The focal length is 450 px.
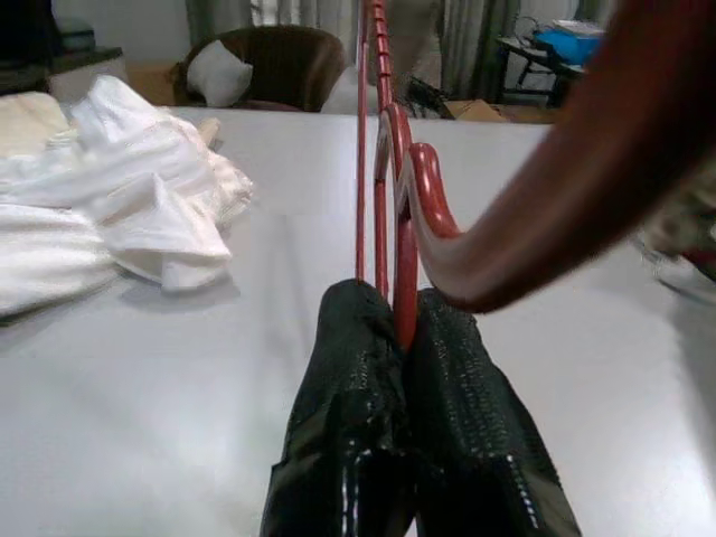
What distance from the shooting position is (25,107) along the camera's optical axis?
0.494 meters

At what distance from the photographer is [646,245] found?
40.3 centimetres

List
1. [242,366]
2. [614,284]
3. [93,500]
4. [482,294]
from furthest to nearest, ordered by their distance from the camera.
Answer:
[614,284] > [242,366] > [93,500] > [482,294]

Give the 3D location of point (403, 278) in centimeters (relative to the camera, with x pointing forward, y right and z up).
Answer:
(8.2, 0.8, -0.2)

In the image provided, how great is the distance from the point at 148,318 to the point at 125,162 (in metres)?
0.127

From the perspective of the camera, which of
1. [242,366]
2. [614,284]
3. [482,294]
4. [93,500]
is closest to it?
[482,294]

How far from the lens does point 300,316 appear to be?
0.299m

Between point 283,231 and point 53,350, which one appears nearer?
point 53,350

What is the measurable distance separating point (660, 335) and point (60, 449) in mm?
354

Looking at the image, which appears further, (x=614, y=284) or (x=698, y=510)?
(x=614, y=284)

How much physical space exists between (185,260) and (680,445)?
0.304 metres

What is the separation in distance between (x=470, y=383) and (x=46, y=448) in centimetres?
22.6

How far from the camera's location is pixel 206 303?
30.5 centimetres

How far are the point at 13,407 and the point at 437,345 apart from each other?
0.249 m

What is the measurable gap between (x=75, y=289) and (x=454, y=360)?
0.997 ft

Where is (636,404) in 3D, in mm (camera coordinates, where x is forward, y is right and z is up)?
(246, 152, -76)

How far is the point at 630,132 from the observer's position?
4.1 centimetres

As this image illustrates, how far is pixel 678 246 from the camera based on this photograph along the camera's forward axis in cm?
36.8

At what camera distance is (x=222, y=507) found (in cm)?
18.8

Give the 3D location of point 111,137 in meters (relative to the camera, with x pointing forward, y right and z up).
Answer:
(0.338, -0.187, 0.098)

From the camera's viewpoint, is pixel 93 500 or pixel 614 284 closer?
pixel 93 500

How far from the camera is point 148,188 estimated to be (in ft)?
1.050

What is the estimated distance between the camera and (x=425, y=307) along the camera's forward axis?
0.081 meters
